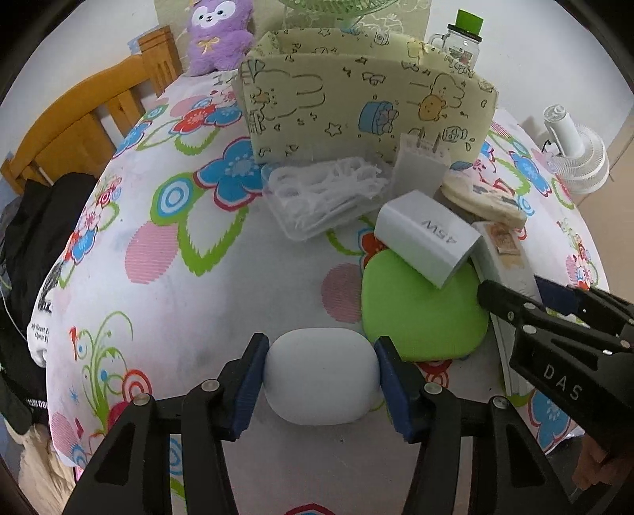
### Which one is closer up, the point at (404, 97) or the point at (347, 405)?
the point at (347, 405)

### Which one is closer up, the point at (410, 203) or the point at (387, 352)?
the point at (387, 352)

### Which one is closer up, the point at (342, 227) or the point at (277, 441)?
the point at (277, 441)

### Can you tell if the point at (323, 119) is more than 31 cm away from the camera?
no

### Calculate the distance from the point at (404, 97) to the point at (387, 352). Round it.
16 cm

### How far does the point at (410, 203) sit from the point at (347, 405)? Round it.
12 cm

